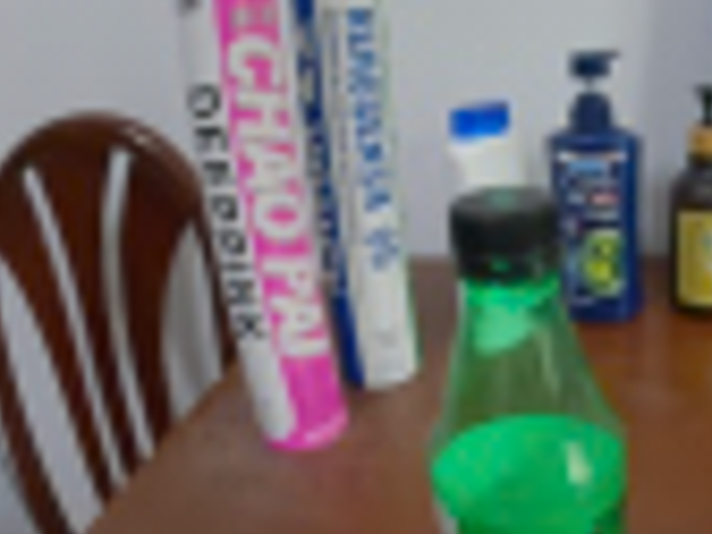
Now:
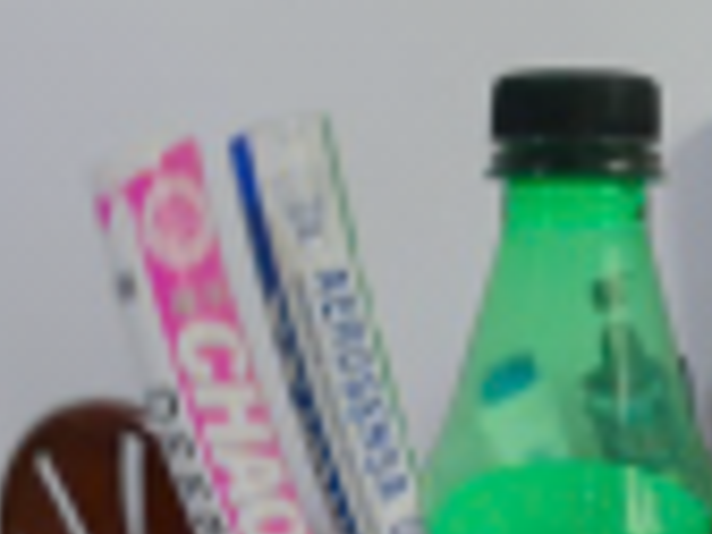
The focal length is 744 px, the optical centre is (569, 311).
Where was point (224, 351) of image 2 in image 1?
[266, 62]
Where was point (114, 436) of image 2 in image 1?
[105, 148]
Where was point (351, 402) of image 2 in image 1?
[357, 121]
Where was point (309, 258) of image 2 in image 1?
out of view
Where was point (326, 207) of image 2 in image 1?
out of view
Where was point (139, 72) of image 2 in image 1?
out of view
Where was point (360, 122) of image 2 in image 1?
out of view
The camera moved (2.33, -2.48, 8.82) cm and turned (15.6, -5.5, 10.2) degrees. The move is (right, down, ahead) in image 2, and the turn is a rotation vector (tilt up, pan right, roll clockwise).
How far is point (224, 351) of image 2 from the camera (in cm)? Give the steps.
Same point in image 1: (266, 62)
Lens distortion: too large to triangulate
Depth ≈ 36.4 cm
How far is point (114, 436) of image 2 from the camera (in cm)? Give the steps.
Same point in image 1: (105, 148)
Lens distortion: too large to triangulate
Depth ≈ 66.4 cm
